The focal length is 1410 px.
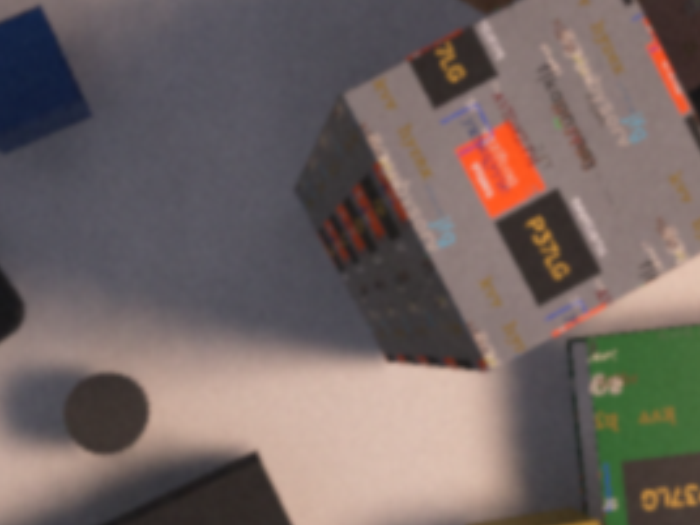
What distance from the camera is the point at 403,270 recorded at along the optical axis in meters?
0.367

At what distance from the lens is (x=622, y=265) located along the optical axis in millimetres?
327

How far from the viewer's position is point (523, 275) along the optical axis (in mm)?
325

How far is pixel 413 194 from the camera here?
1.062 ft

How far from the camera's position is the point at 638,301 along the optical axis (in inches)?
20.93

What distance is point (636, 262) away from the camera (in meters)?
0.328

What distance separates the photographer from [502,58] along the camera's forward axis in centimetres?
32.8

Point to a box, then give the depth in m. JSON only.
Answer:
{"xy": [515, 176], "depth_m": 0.326}

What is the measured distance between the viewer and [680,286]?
0.533m

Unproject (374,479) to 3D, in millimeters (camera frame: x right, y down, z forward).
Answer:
(9, 81, 518)
